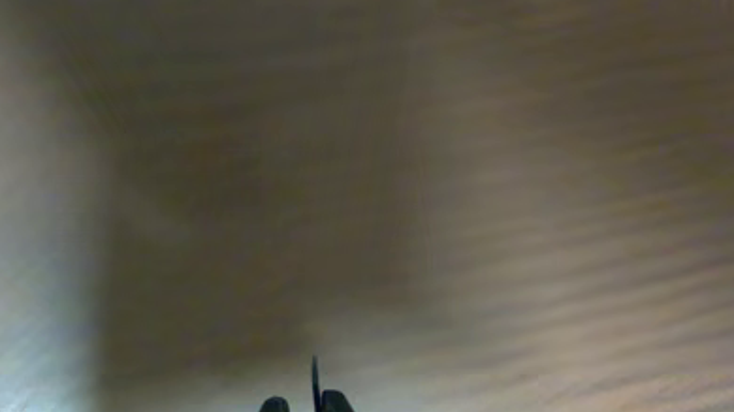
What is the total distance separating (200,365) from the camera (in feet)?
0.391

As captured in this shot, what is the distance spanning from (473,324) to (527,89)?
5.3 cm

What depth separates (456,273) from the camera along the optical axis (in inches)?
5.26

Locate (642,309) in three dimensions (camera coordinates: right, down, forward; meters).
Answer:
(0.061, 0.023, 0.144)

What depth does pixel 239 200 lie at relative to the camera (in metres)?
0.123

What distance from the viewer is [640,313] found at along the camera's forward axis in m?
0.144

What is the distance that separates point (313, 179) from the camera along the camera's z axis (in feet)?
0.415

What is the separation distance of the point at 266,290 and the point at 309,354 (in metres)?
0.016

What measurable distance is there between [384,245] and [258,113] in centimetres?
3.8

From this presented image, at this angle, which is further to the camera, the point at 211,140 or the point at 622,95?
the point at 622,95

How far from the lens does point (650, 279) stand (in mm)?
145

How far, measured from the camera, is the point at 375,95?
0.131 metres

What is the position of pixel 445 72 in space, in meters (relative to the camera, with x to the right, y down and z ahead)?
(0.016, -0.029, 0.135)

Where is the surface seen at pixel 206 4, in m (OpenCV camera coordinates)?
(-0.033, -0.041, 0.123)

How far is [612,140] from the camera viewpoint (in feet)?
0.473

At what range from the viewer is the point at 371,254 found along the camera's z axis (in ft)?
0.423

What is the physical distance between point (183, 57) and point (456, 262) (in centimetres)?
7.1

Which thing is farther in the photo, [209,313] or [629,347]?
[629,347]

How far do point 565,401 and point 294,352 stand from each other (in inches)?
2.42

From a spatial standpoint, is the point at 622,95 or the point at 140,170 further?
the point at 622,95

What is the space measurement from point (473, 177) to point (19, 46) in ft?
0.317
